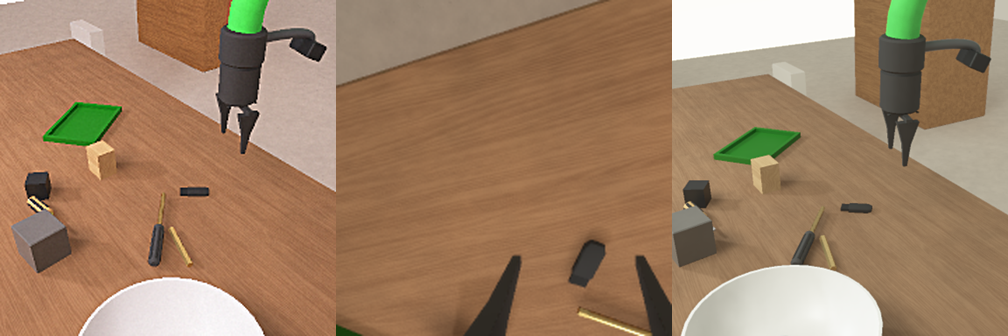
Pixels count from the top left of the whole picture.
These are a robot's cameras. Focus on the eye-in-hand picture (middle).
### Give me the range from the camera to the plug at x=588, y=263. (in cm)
23.1 cm

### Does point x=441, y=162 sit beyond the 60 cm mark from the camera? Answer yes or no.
no

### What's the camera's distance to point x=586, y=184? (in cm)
21.4 cm

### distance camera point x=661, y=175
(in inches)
7.7 in

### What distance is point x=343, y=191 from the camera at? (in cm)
27.2 cm

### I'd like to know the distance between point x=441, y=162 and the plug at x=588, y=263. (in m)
0.141 m

